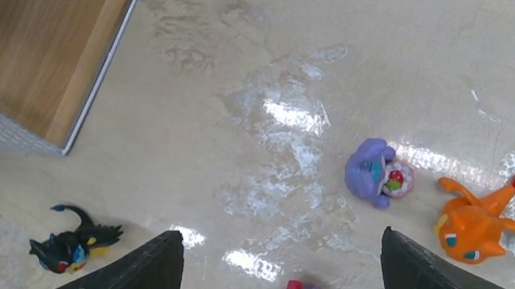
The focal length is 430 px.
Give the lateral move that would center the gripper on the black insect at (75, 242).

left: 17.9cm

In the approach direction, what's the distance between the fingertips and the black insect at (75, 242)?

approximately 11.5cm

